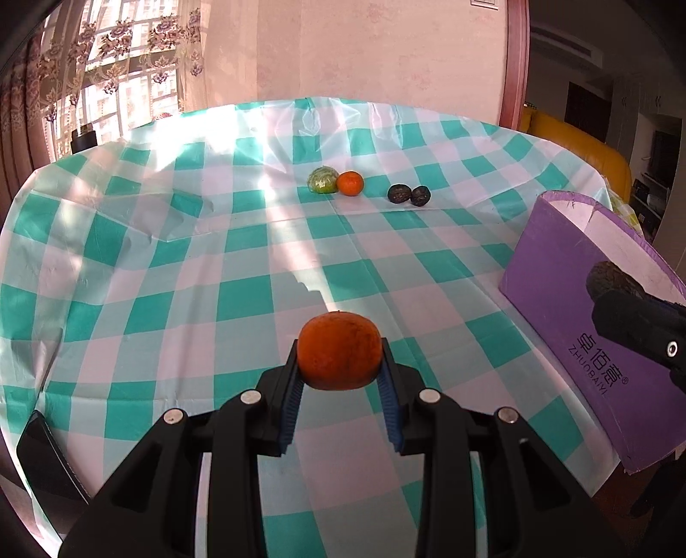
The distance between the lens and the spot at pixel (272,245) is 31.7 centimeters.
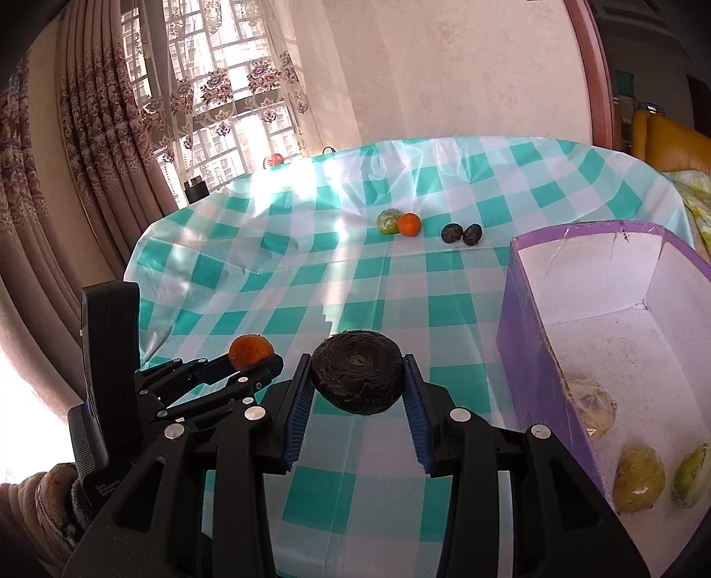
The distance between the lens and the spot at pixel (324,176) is 55.3 centimeters.
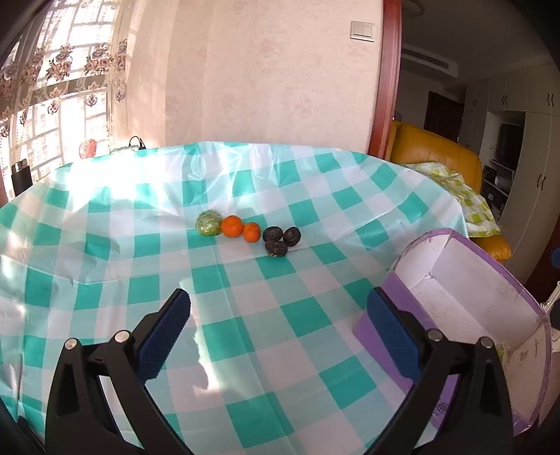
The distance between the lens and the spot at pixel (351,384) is 19.7 centimeters.
